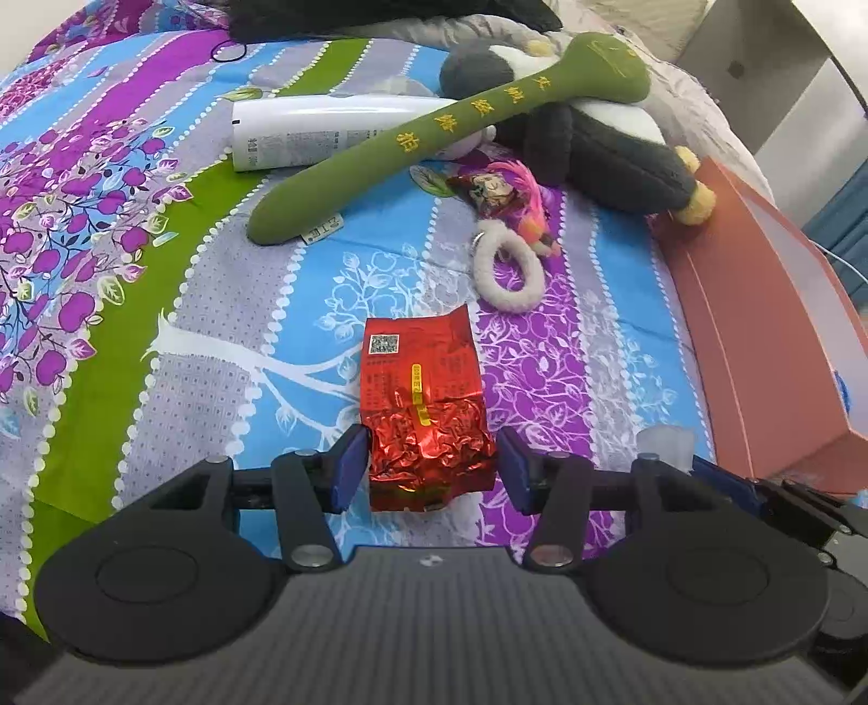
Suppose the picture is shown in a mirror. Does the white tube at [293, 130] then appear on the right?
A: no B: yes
B: yes
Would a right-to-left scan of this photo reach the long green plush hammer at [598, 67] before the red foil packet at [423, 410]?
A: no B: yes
B: yes
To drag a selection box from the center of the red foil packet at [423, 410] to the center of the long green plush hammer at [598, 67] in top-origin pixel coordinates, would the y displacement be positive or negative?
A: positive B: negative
B: negative
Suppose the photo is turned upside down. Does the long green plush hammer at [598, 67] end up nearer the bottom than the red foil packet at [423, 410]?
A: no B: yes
B: yes
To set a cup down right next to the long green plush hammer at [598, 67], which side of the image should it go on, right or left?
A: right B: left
A: right
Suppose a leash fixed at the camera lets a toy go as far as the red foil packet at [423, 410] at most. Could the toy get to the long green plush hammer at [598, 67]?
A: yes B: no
B: no
